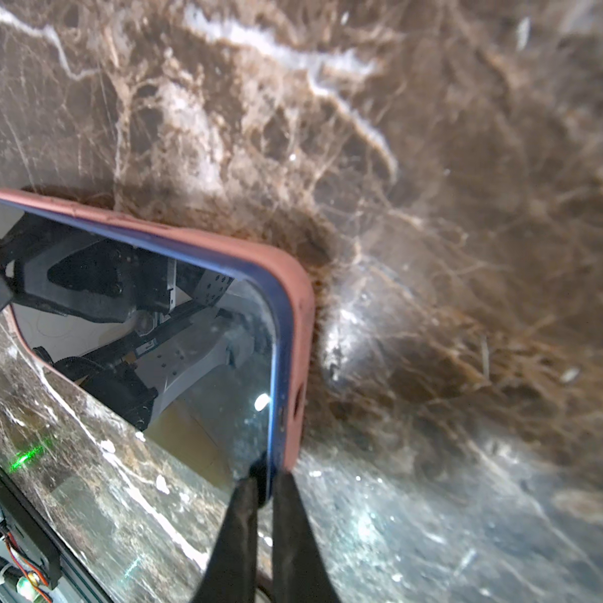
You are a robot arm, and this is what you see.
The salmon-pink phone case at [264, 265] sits 2.3 in from the gripper's fingertips.
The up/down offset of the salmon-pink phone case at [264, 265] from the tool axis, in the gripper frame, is 2.3 in up.
